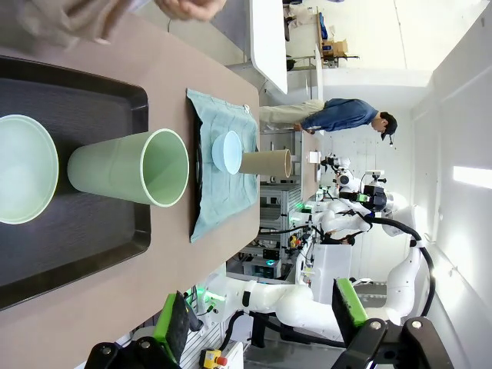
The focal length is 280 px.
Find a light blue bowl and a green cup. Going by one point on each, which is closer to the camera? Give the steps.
Light blue bowl: at (227, 146), depth ≈ 75.6 cm
Green cup: at (110, 174), depth ≈ 30.9 cm
Compare the depths: 30.9 < 75.6
Closer to the camera: green cup
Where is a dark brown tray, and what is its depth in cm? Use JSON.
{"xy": [84, 234], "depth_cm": 40.4}
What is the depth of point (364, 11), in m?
4.537
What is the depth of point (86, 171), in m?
0.335
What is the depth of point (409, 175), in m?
5.093
